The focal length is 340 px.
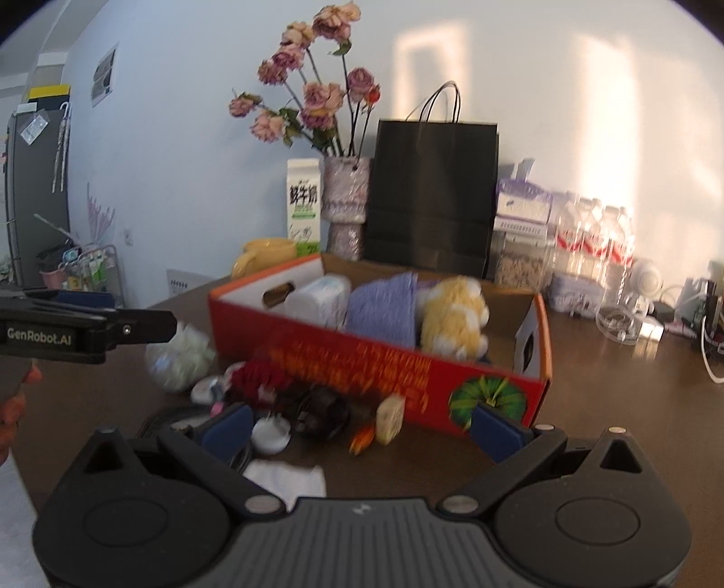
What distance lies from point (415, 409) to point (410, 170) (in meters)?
0.529

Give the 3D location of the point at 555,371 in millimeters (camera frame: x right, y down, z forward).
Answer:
(234, 54, 361)

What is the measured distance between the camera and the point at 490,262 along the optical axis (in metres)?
0.634

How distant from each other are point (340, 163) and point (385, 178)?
104mm

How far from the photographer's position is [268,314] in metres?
0.293

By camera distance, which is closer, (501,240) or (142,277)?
(501,240)

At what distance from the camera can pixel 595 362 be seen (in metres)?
0.381

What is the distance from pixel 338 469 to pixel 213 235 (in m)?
1.076

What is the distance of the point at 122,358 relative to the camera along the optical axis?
336mm

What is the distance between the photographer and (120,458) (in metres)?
0.061

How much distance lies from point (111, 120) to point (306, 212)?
1.603m

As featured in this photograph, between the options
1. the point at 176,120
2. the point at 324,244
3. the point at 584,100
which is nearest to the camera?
the point at 584,100

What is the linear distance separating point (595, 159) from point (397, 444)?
0.700m

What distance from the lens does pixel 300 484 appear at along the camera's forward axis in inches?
7.91

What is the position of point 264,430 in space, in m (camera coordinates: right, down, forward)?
(-0.074, 0.077, 0.235)

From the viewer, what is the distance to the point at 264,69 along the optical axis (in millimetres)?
555

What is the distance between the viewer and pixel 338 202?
2.288 feet

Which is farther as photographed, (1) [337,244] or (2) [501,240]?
(1) [337,244]

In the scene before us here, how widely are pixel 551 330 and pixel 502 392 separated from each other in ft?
1.044

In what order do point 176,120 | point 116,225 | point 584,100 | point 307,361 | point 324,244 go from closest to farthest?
point 307,361
point 584,100
point 324,244
point 176,120
point 116,225

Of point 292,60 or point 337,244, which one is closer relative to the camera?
point 292,60

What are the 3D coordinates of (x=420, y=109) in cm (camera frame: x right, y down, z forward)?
(13.1, -50.3, 65.3)

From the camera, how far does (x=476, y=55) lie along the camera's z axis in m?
0.542
